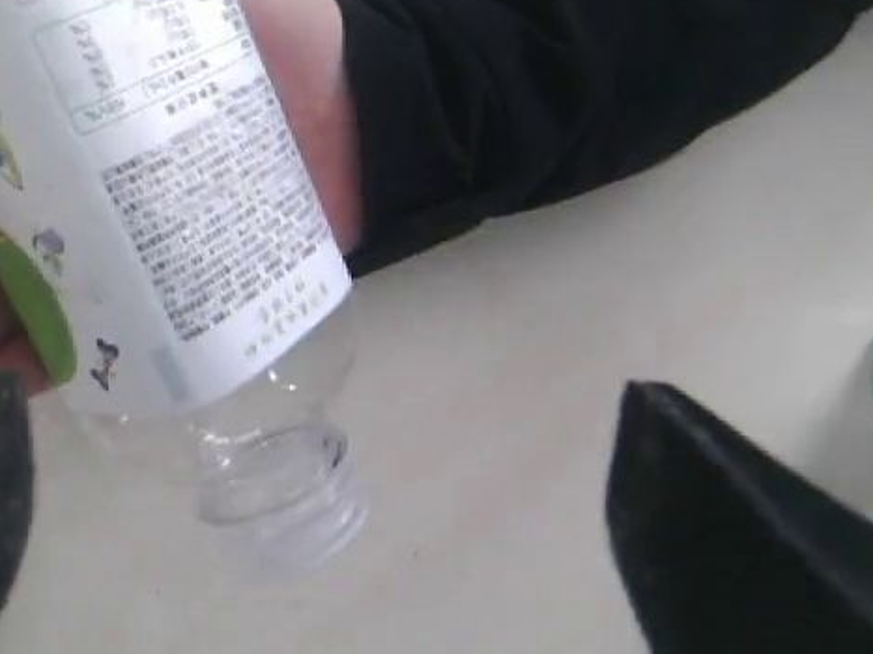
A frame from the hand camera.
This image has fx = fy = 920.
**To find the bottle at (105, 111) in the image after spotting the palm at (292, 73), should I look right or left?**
left

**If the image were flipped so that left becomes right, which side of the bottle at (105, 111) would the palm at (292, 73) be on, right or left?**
left

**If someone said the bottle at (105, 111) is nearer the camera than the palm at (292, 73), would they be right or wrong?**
right

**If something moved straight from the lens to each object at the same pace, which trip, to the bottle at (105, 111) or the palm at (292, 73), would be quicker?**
the bottle

